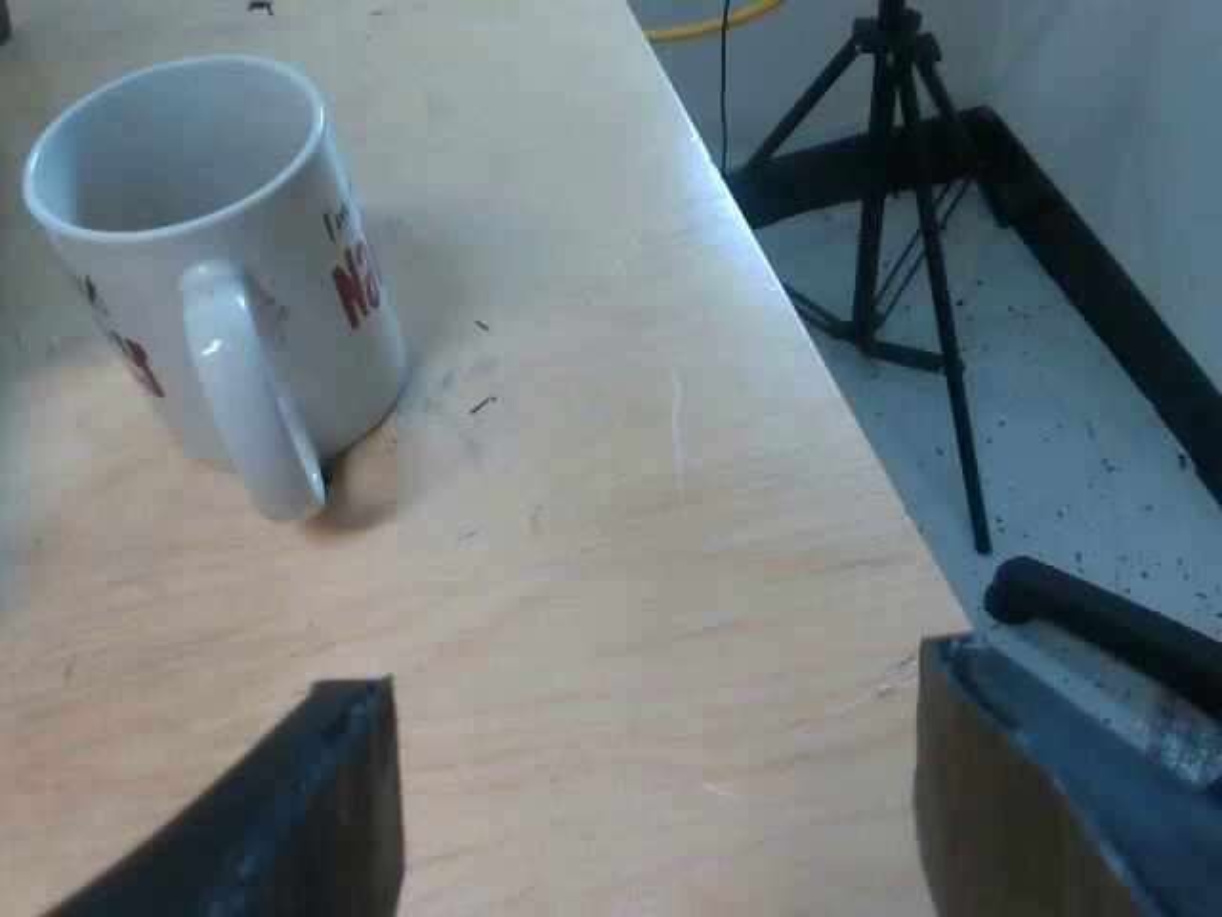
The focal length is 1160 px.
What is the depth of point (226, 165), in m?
0.36
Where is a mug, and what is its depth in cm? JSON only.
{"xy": [354, 333], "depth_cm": 34.4}
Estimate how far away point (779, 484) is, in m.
0.34
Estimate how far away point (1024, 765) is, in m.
0.09
